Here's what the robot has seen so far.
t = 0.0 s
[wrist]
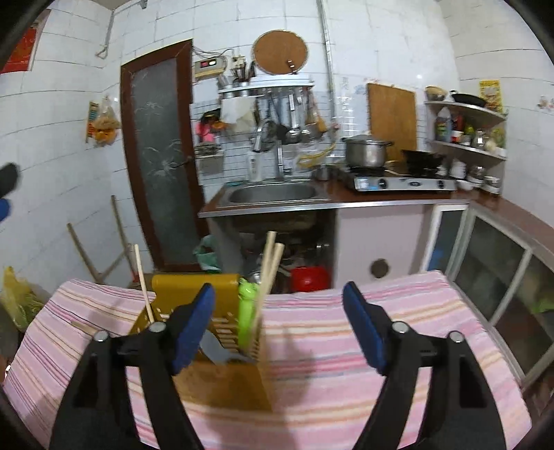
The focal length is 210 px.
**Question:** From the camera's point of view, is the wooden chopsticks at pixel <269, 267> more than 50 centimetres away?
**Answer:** no

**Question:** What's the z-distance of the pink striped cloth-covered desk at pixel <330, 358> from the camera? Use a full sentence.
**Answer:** The pink striped cloth-covered desk at pixel <330, 358> sits 25.9 centimetres from the camera.

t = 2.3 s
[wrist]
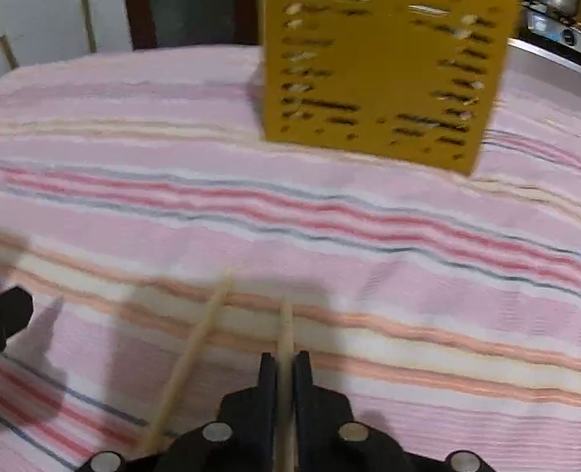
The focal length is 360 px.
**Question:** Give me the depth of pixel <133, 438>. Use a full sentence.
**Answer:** The camera sees pixel <133, 438> at a depth of 11.1 centimetres.

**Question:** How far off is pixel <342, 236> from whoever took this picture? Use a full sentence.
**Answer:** The estimated depth of pixel <342, 236> from the camera is 18.2 centimetres.

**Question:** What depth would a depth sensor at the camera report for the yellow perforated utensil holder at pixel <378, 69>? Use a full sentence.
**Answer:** The z-distance from the camera to the yellow perforated utensil holder at pixel <378, 69> is 20.1 centimetres.

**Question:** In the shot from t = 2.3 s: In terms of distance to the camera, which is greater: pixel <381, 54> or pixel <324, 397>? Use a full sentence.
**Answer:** Comparing how far pixel <381, 54> and pixel <324, 397> are from the camera, the farther is pixel <381, 54>.

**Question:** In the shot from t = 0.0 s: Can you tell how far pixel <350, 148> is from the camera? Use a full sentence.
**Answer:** The range from the camera to pixel <350, 148> is 103.2 centimetres.

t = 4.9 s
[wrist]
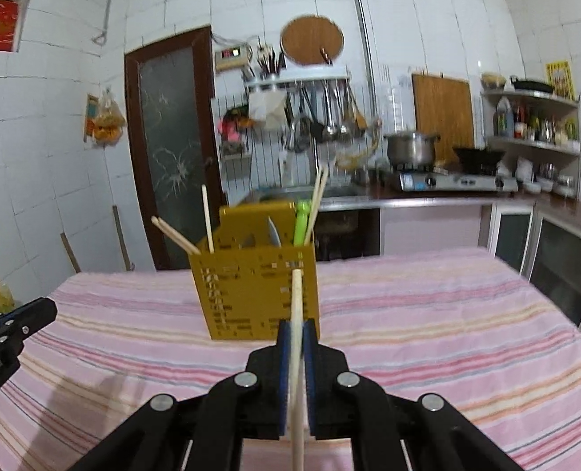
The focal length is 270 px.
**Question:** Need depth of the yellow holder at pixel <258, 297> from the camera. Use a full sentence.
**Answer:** The yellow holder at pixel <258, 297> sits 32.2 centimetres from the camera.

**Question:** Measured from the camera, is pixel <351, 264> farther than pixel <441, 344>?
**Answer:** yes

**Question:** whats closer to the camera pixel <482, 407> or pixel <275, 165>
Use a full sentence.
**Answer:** Of pixel <482, 407> and pixel <275, 165>, nearest the camera position is pixel <482, 407>.

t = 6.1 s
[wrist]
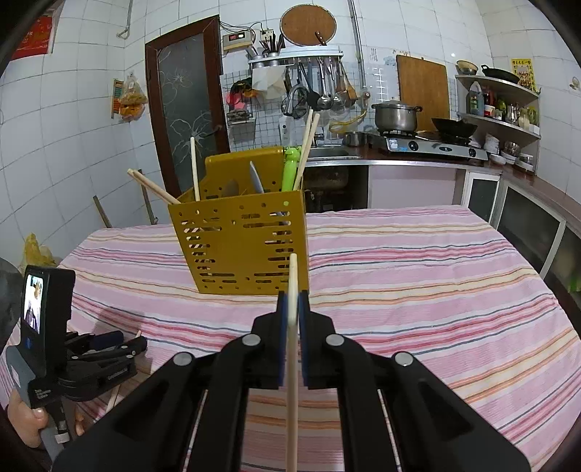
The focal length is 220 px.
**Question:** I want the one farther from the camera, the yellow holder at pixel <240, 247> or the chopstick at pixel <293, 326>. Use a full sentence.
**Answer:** Ranking the yellow holder at pixel <240, 247> and the chopstick at pixel <293, 326> by depth, the farther comes out as the yellow holder.

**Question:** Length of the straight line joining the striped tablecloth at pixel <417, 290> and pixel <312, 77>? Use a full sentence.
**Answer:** A straight line from the striped tablecloth at pixel <417, 290> to pixel <312, 77> would be 139.3 centimetres long.

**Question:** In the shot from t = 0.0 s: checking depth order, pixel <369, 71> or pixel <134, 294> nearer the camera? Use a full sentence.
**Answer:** Between pixel <134, 294> and pixel <369, 71>, the nearer to the camera turns out to be pixel <134, 294>.

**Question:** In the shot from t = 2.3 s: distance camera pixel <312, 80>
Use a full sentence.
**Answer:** The distance between the lens and pixel <312, 80> is 21.5 centimetres.

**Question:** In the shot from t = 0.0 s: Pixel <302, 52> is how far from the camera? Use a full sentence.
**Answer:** The depth at pixel <302, 52> is 105.1 centimetres.

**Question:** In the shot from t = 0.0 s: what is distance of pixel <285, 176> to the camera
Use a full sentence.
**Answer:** Pixel <285, 176> lies at roughly 134.2 centimetres from the camera.

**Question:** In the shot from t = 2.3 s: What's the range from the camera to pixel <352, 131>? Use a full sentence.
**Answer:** The depth at pixel <352, 131> is 23.3 centimetres.

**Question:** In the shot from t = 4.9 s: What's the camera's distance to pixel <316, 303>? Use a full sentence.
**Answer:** Measured from the camera, pixel <316, 303> is 32.1 centimetres away.

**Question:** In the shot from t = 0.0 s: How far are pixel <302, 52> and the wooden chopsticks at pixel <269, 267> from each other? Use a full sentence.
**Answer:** Between pixel <302, 52> and the wooden chopsticks at pixel <269, 267>, the distance is 147.6 centimetres.

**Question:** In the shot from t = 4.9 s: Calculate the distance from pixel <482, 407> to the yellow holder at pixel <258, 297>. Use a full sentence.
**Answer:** Measured in 3D, the distance from pixel <482, 407> to the yellow holder at pixel <258, 297> is 28.1 centimetres.

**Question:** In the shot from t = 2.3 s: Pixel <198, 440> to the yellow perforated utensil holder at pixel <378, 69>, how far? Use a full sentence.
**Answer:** The vector from pixel <198, 440> to the yellow perforated utensil holder at pixel <378, 69> has a length of 21.1 centimetres.

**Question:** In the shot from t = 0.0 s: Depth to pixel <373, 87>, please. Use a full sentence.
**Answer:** Pixel <373, 87> lies at roughly 114.6 centimetres from the camera.

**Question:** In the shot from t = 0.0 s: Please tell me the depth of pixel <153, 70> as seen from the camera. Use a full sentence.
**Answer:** The range from the camera to pixel <153, 70> is 105.6 centimetres.

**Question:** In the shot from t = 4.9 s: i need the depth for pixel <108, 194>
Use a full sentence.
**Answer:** From the lens, pixel <108, 194> is about 163.2 centimetres away.

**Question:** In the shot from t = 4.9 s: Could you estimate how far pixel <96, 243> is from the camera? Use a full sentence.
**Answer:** Pixel <96, 243> is at a depth of 148.2 centimetres.

